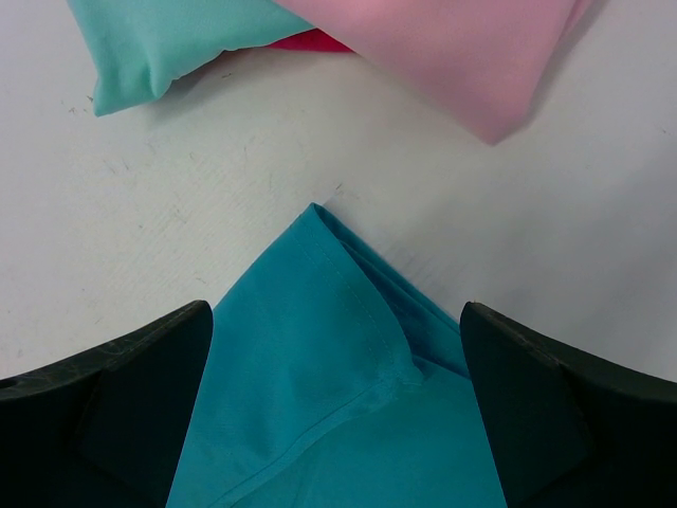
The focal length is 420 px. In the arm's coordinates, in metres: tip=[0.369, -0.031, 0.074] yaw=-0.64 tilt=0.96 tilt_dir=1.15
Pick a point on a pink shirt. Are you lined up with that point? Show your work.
Pink shirt: pixel (455, 43)
Going straight down, the gripper lands at: (365, 297)
Gap right in the picture: about 0.045 m
Gap up in the picture: about 0.107 m
Picture right, in the arm's axes = (cos(yaw), sin(yaw)) = (cos(-0.64), sin(-0.64)) = (0.802, -0.597)
Picture up, in the arm's axes = (-sin(yaw), cos(yaw)) = (0.597, 0.802)
Move = gap right * picture right + gap up * picture up = 0.045 * (0.802, -0.597) + 0.107 * (0.597, 0.802) = (0.100, 0.059) m
New position = tip + move = (0.369, -0.031) + (0.100, 0.059) = (0.469, 0.028) m
Length of the move = sqrt(0.100^2 + 0.059^2) = 0.116 m
Lined up (within 0.02 m)? 0.116 >= 0.02, so no
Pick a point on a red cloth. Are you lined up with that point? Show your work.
Red cloth: pixel (315, 43)
Going straight down, the gripper lands at: (365, 297)
Gap right in the picture: about -0.028 m
Gap up in the picture: about 0.134 m
Picture right, in the arm's axes = (cos(yaw), sin(yaw)) = (cos(-0.64), sin(-0.64)) = (0.802, -0.597)
Picture up, in the arm's axes = (-sin(yaw), cos(yaw)) = (0.597, 0.802)
Move = gap right * picture right + gap up * picture up = -0.028 * (0.802, -0.597) + 0.134 * (0.597, 0.802) = (0.058, 0.124) m
New position = tip + move = (0.369, -0.031) + (0.058, 0.124) = (0.427, 0.093) m
Length of the move = sqrt(0.058^2 + 0.124^2) = 0.137 m
Lined up (within 0.02 m)? 0.137 >= 0.02, so no
